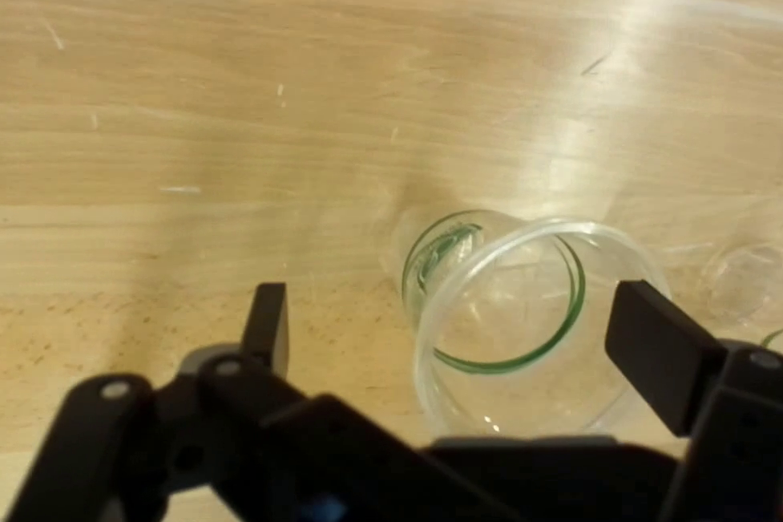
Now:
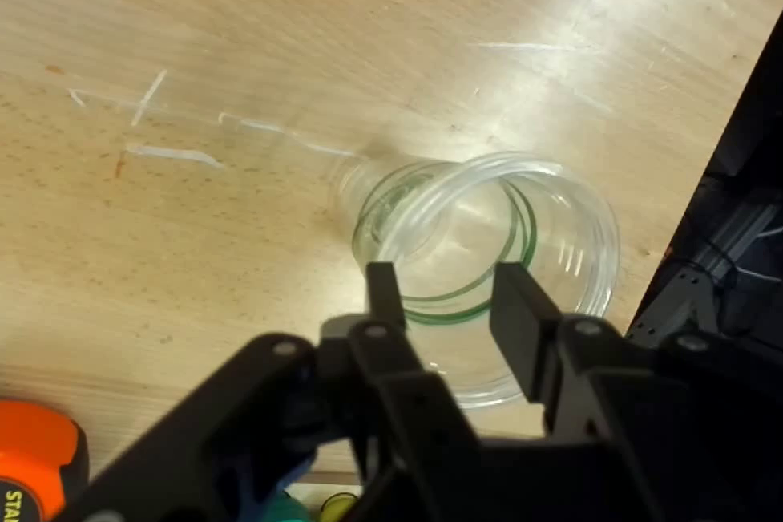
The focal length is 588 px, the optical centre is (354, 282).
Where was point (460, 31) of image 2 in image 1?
[770, 121]
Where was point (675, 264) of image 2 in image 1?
out of view
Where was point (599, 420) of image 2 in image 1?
on the gripper
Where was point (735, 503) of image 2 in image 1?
on the gripper
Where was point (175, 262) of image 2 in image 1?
[551, 384]
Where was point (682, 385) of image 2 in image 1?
on the gripper
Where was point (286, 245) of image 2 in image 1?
hidden
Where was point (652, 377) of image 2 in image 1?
on the gripper
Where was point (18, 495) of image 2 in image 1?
out of view
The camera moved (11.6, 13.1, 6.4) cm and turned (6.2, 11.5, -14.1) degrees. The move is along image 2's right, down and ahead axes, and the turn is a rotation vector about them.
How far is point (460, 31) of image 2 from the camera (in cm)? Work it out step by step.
Same point in image 1: (770, 121)
Lens distortion: small
Without the rotation = (770, 121) rotated by (-6.2, -11.5, 14.1) degrees = (625, 280)
Shift in y = 280 - 31 = 249 px
Pixels from centre = 280 - 282 = -2 px
Depth = (focal length * move down - pixels from centre * move ahead) / shift = (588 * 13.1 - (-2) * 6.4) / 249 = (7702.8 - (-12.8)) / 249 = 7715.6 / 249 = 31.0 cm
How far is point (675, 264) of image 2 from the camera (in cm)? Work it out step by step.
Same point in image 1: out of view, so can't triangulate
Depth by eye ≈ 146.8 cm
